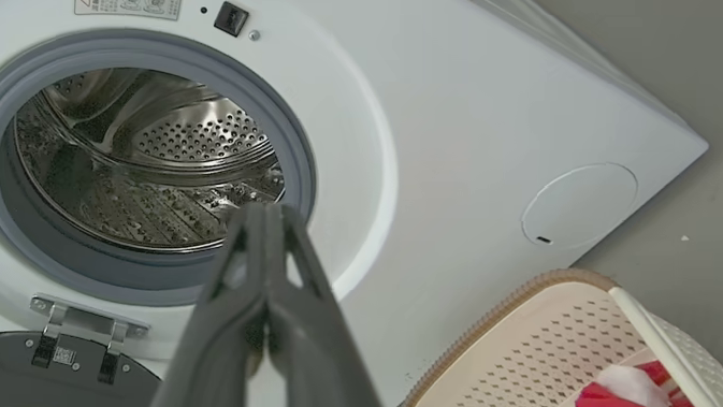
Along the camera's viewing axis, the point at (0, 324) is 22.0 in out.
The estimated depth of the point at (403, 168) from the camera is 19.9 in.
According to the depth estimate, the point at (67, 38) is 15.2 in from the camera.
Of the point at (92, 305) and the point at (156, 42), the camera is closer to the point at (156, 42).
